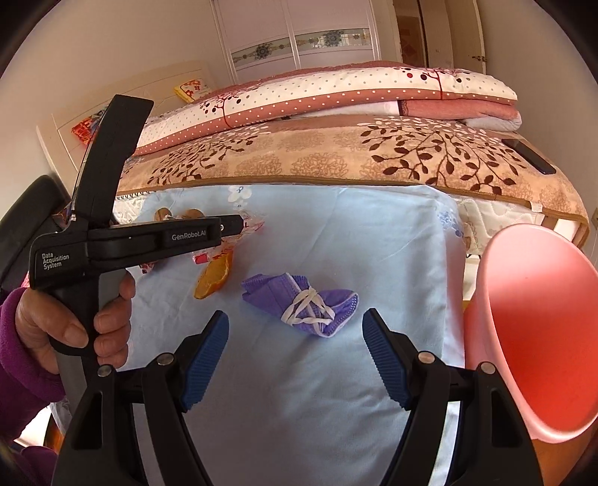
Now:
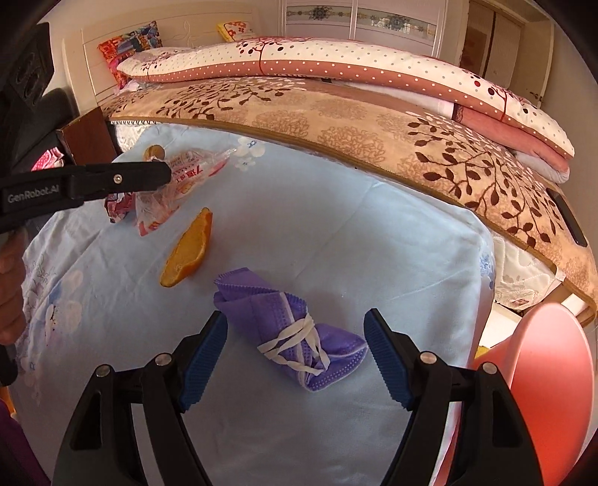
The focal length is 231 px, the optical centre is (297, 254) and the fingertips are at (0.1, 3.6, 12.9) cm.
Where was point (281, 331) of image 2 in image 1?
[294, 299]
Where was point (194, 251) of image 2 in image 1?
[219, 273]
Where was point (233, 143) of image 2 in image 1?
[225, 193]
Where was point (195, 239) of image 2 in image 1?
[219, 265]
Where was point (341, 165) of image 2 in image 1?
[312, 185]
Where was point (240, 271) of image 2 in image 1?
[257, 276]
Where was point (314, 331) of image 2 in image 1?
[317, 295]
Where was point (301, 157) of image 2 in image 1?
[281, 189]
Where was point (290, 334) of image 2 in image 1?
[300, 298]
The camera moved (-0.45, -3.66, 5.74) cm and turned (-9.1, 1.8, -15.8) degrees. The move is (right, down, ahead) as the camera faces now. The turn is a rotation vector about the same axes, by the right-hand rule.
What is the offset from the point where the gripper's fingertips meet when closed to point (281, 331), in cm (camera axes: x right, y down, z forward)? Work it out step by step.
Match in image 1: (294, 299)
Lens distortion: small
Corrected for the turn = (294, 299) rotated by (9.1, -1.8, 15.8) degrees = (280, 259)
Disparity in y = 259 - 331 = -72 px
Pixels from centre = 259 - 254 = 5 px
Depth = (focal length · move down - pixels from centre · move ahead) / disparity = (231 · (-3.66) - 5 · 5.74) / (-72) = (-845.46 - 28.7) / (-72) = -874.16 / (-72) = 12.1 cm
Right of the camera ≈ -0.8 cm
Down from the camera ≈ 4.2 cm
From the fingertips = (right, down, depth) - fingertips = (-0.8, 4.2, 12.1) - (0.1, 3.6, 12.9) = (-0.9, 0.6, -0.8) cm
Would the fingertips close on that exact spot? yes
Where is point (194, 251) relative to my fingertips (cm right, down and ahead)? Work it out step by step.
Match in image 1: (219, 273)
Lens distortion: small
Corrected for the turn = (219, 273) rotated by (9.1, -1.8, 15.8) degrees = (213, 213)
Disparity in y = 213 - 251 = -38 px
Pixels from centre = 213 - 254 = -41 px
Depth = (focal length · move down - pixels from centre · move ahead) / disparity = (231 · (-3.66) - (-41) · 5.74) / (-38) = (-845.46 - (-235.34)) / (-38) = -610.12 / (-38) = 16.1 cm
Right of the camera ≈ -7.7 cm
Down from the camera ≈ -0.2 cm
From the fingertips = (right, down, depth) - fingertips = (-7.7, -0.2, 16.1) - (0.1, 3.6, 12.9) = (-7.8, -3.8, 3.2) cm
Would the fingertips close on that exact spot? no
